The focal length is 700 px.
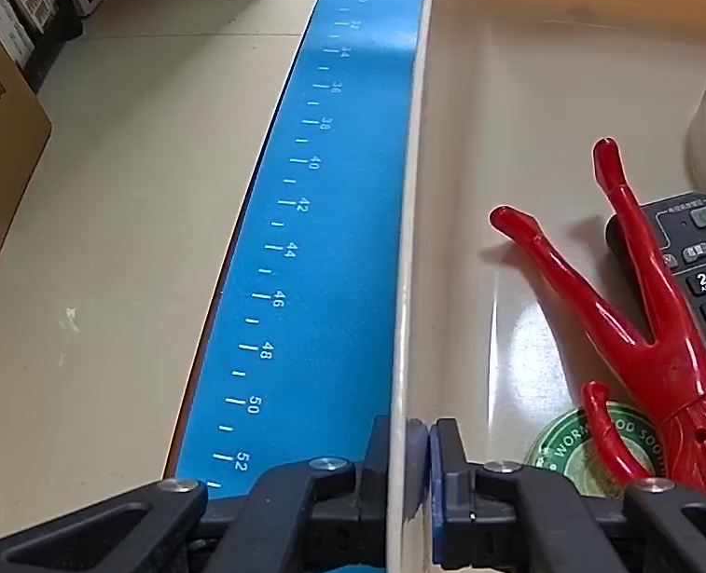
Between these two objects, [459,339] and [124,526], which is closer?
[124,526]

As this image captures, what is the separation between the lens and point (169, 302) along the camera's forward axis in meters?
0.748

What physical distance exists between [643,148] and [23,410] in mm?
688

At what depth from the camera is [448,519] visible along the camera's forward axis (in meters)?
0.097

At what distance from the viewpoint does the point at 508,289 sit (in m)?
0.230

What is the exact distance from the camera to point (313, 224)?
9.99 inches

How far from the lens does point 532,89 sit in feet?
0.885

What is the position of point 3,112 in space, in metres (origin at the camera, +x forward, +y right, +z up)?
(0.769, -0.438, 0.210)

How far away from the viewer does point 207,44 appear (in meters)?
0.926

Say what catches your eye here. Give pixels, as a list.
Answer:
- bin (446, 50)

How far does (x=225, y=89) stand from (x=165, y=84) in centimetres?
9.1

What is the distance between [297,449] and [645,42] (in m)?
0.223

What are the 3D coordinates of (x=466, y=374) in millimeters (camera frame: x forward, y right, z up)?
(214, 35, -27)

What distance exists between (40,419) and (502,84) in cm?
63.2

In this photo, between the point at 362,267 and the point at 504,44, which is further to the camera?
the point at 504,44

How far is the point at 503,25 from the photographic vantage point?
27.7cm

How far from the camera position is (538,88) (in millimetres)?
270
